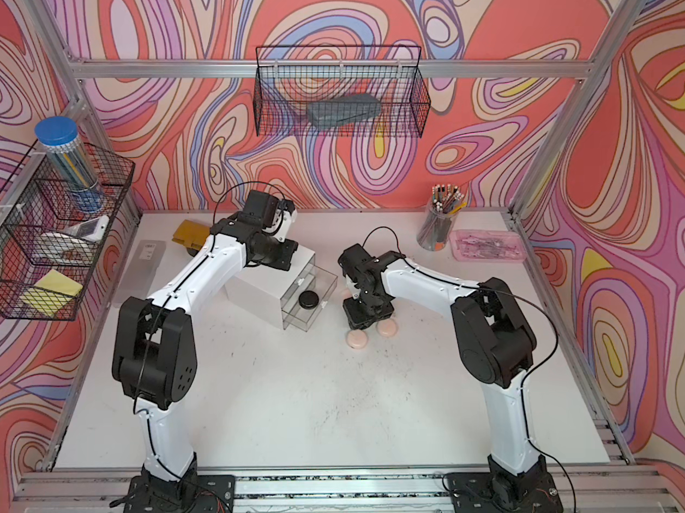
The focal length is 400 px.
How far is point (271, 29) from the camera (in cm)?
87.3
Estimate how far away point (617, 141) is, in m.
0.86
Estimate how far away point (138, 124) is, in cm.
103.2
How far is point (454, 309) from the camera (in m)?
0.56
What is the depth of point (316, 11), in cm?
84.6
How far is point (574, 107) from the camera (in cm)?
98.2
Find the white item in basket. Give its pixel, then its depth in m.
(92, 230), 0.742 m
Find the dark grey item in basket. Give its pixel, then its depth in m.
(338, 109), 0.896 m
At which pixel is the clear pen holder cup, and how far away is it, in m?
(437, 233), 1.101 m
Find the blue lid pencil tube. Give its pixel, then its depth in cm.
(60, 137), 71.1 cm
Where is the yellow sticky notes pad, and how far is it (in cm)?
(54, 292), 64.0 cm
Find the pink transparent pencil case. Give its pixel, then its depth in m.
(468, 245), 1.139 m
